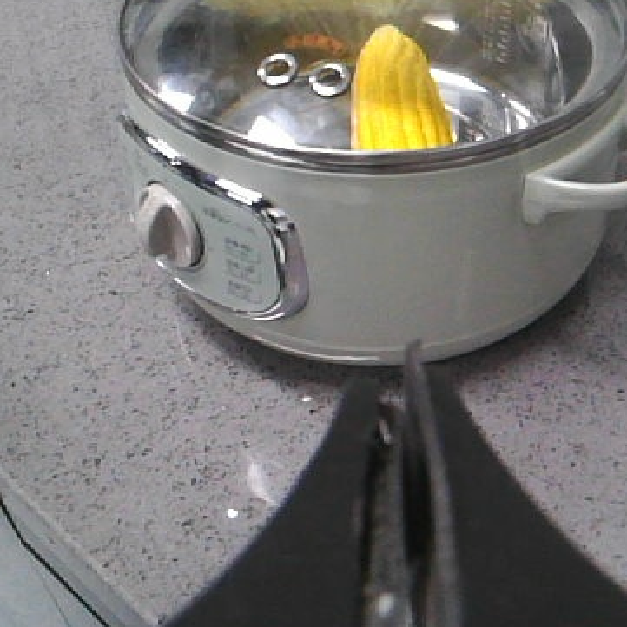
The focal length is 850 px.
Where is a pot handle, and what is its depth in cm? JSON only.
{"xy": [549, 195], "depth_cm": 33.6}
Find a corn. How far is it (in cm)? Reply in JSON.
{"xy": [398, 113], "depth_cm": 39.6}
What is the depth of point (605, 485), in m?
0.369
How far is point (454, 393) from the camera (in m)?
0.103
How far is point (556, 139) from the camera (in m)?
0.336
